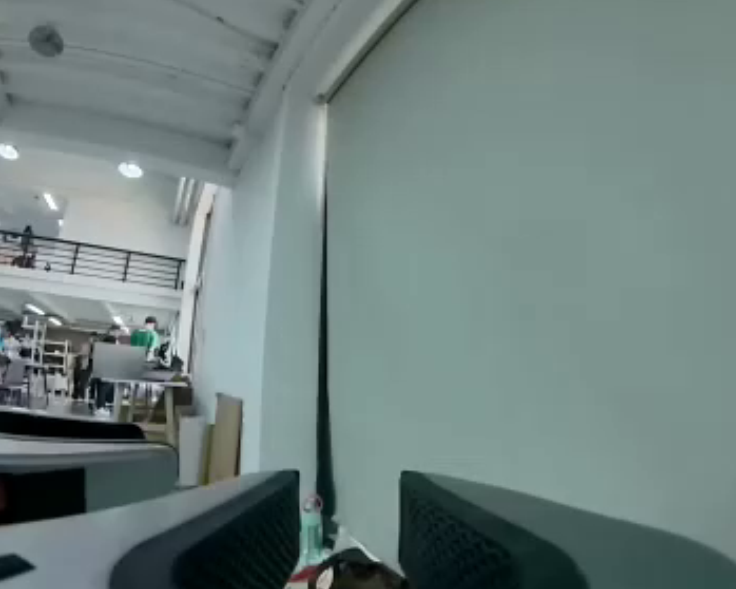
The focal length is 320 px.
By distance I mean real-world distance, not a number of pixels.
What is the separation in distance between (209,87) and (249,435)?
6.964 ft

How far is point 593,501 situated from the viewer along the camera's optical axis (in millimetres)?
422

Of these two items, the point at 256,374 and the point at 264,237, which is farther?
the point at 264,237

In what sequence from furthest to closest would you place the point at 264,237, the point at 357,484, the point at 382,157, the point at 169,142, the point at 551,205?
the point at 169,142
the point at 264,237
the point at 382,157
the point at 357,484
the point at 551,205

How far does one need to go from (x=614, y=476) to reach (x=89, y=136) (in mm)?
3090

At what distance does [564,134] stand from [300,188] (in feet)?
3.693

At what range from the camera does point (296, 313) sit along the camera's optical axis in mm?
1289

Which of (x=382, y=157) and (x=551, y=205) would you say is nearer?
(x=551, y=205)

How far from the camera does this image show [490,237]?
712mm

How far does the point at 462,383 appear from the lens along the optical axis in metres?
0.715

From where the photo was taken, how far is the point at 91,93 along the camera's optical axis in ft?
5.130

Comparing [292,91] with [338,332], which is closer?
[338,332]

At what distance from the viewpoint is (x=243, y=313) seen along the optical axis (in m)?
1.512

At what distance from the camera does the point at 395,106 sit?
3.591 feet

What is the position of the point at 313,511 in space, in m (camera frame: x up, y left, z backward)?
(-0.785, 0.191, -0.989)

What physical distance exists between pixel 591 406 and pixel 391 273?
66.8 centimetres

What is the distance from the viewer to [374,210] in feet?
3.697

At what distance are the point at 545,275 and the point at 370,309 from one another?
598mm

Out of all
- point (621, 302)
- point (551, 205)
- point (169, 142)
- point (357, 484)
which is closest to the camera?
point (621, 302)

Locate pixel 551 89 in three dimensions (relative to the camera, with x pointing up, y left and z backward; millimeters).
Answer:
(458, -410, -601)

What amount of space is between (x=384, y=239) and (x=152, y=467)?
3.266 ft

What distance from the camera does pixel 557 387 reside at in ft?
1.745

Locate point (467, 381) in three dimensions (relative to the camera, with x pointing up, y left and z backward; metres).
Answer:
(-0.198, -0.232, -0.708)
